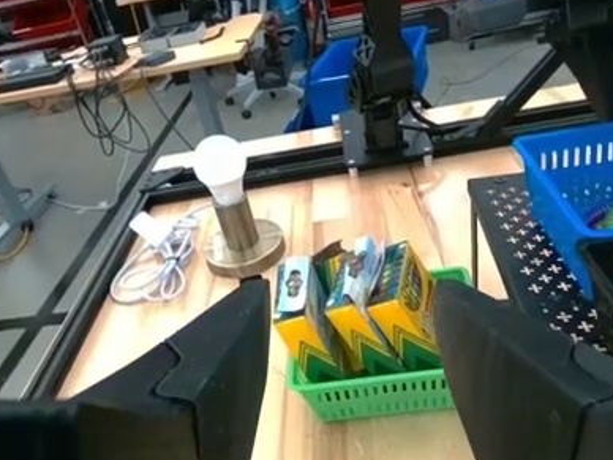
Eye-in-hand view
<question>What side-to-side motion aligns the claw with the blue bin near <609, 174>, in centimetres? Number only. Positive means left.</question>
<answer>-19.5</answer>
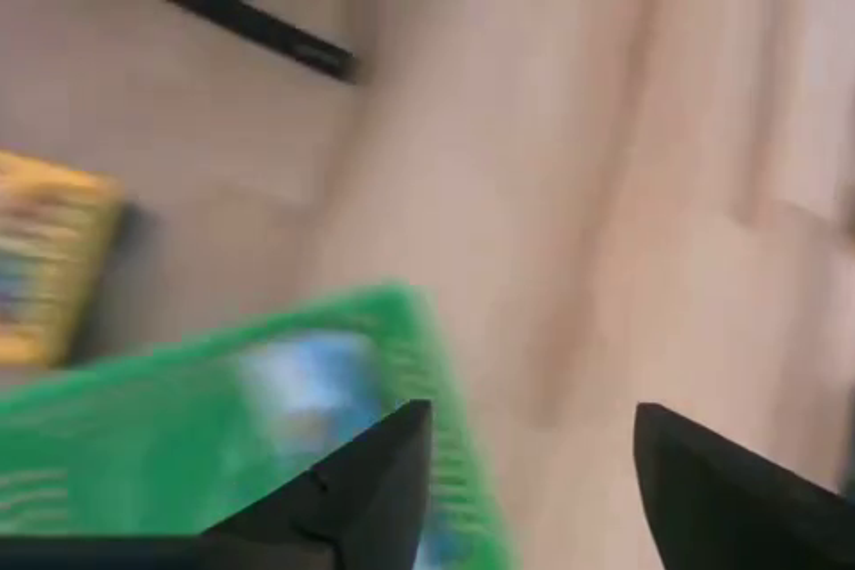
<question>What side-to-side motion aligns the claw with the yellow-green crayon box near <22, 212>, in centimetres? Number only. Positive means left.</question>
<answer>17.9</answer>
